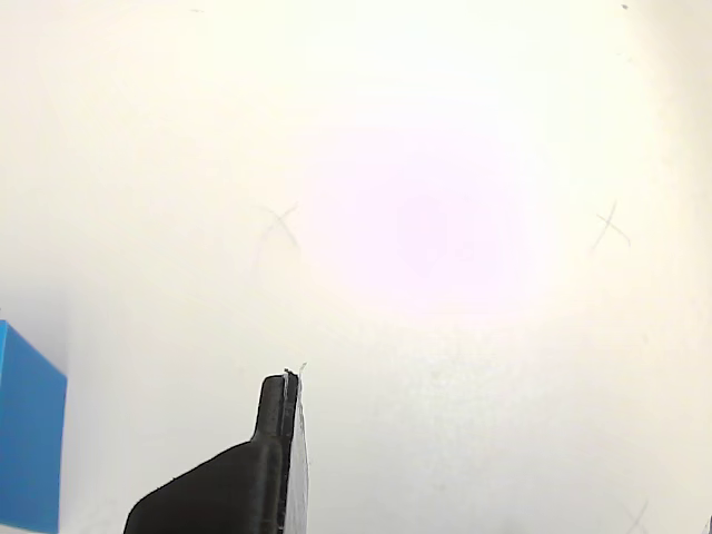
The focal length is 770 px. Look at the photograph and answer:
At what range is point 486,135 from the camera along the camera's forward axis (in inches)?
9.88

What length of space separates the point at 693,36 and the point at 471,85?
0.107 m

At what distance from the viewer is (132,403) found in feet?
0.684

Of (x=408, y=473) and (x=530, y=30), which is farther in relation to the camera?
(x=530, y=30)

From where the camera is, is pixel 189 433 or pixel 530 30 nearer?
pixel 189 433

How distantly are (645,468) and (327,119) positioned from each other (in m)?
0.151

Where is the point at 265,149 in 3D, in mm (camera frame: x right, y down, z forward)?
(-36, -39, 242)

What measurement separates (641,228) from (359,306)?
9.8 cm

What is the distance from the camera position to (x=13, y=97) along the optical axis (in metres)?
0.244

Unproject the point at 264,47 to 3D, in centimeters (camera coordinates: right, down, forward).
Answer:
(-3.9, -7.8, 25.7)

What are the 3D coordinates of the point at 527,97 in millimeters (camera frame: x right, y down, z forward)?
(53, -61, 259)

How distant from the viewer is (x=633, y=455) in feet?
0.702

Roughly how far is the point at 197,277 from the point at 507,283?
94 millimetres

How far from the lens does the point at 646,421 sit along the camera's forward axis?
21.8 cm

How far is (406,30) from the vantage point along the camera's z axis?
26.5cm

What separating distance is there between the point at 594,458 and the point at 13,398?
163 millimetres

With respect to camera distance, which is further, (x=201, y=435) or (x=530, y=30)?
(x=530, y=30)

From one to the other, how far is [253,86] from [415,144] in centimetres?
5.9

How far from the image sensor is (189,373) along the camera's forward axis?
21.3 cm

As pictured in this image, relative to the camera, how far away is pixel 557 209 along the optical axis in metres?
0.243

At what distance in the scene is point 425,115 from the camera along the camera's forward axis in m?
0.252
